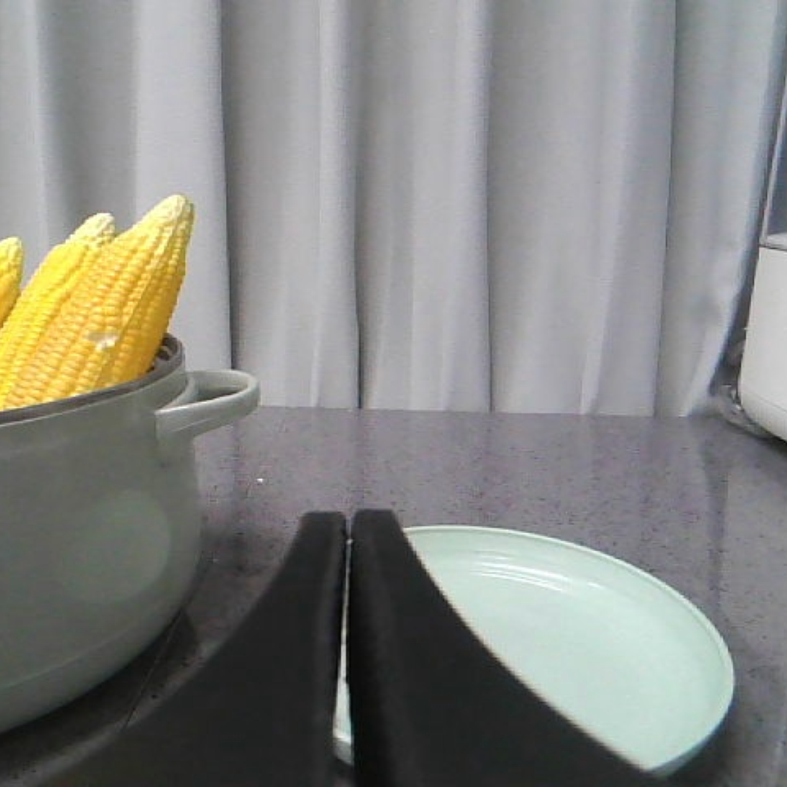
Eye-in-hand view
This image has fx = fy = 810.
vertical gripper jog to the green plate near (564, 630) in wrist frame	7.4 inches down
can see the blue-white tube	no
